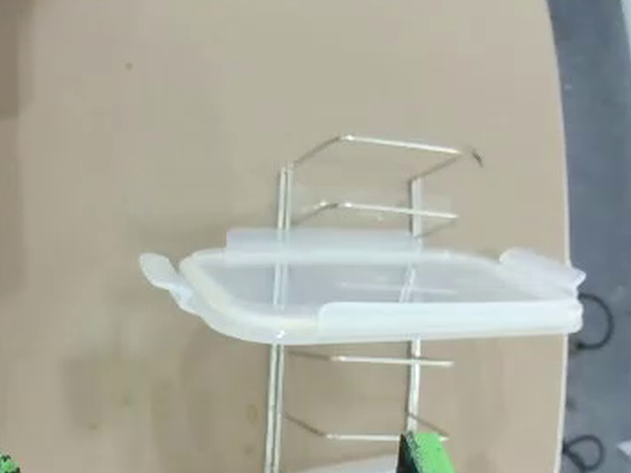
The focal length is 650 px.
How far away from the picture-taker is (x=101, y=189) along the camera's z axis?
388mm

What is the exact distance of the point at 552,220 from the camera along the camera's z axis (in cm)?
45.1

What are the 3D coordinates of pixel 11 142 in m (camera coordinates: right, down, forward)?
(-0.190, -0.063, 0.380)

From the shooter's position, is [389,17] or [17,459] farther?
[389,17]

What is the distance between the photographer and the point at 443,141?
0.441 metres

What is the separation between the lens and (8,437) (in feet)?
1.153

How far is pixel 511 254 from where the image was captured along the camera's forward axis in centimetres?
43.3

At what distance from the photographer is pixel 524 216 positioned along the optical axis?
446mm

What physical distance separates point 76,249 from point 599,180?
4.910 ft

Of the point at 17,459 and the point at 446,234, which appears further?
the point at 446,234

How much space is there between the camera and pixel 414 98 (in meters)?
0.442

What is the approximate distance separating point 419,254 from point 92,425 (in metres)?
0.226

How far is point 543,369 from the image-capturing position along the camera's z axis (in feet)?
1.423

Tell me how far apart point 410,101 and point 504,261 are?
12.4cm

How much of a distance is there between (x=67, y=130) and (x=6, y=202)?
6.0 centimetres

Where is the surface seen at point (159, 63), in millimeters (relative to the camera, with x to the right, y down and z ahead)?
(-99, -114, 408)
